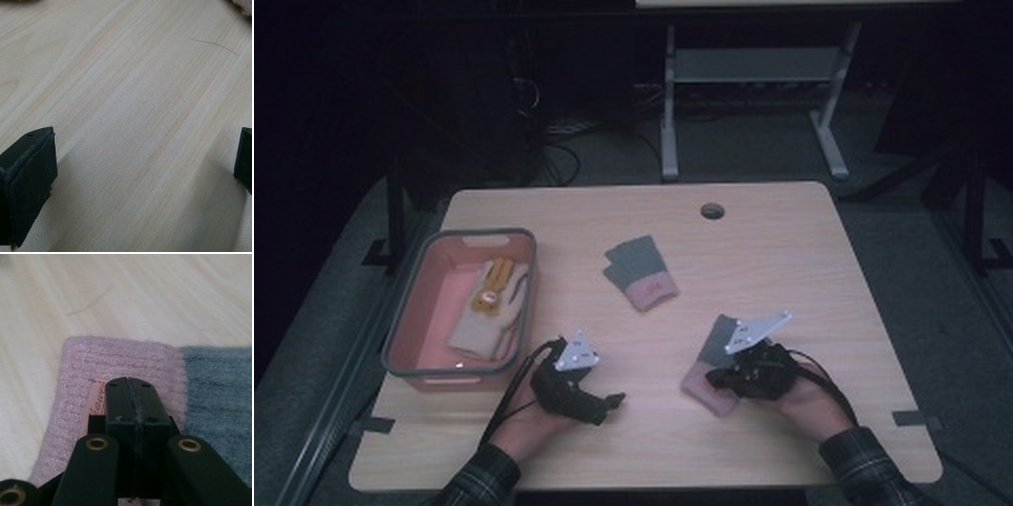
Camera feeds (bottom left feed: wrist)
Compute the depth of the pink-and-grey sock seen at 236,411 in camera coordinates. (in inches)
The pink-and-grey sock seen at 236,411 sits about 5.0 in away.
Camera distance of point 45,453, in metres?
Estimated at 0.112 m.
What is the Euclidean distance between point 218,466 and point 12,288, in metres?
It comes to 0.149 m.
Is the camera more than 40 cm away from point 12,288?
no
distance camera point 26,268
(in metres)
It's roughly 0.163 m from the lens.
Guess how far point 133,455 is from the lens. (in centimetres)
About 7.6 cm.
